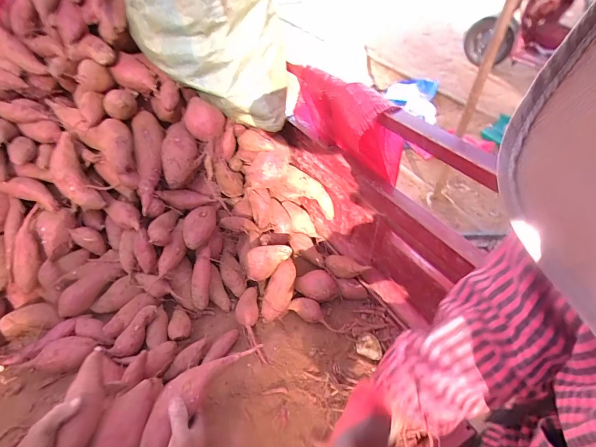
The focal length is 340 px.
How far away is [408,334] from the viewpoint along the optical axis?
44.3cm

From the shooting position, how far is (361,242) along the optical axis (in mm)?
850

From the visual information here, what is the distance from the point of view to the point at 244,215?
91.6 centimetres

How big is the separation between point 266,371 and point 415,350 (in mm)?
383

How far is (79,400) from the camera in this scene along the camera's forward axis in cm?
48.9

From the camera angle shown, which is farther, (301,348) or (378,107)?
(301,348)

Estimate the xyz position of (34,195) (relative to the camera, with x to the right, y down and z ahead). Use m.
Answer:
(-0.610, -0.064, 0.797)

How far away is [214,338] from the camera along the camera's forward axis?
0.778 meters

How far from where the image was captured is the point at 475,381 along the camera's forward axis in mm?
362

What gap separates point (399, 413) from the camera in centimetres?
39.0

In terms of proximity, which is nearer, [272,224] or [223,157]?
[223,157]

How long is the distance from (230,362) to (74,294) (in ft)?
1.355

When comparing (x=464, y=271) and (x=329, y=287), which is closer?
(x=464, y=271)

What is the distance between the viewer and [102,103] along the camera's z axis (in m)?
0.772

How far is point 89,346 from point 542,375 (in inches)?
29.71

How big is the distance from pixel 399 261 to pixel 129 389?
558 millimetres

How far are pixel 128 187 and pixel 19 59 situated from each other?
41.5 cm

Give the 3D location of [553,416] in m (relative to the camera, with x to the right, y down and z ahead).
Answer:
(0.254, 0.193, 0.343)

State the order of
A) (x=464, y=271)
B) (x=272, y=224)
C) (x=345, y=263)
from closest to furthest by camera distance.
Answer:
(x=464, y=271) < (x=345, y=263) < (x=272, y=224)

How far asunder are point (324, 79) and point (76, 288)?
2.298 ft

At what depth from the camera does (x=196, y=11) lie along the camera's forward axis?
67.1 centimetres

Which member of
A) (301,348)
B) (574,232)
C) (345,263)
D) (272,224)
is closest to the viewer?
(574,232)

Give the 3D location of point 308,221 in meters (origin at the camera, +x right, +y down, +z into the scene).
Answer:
(0.029, -0.006, 0.985)
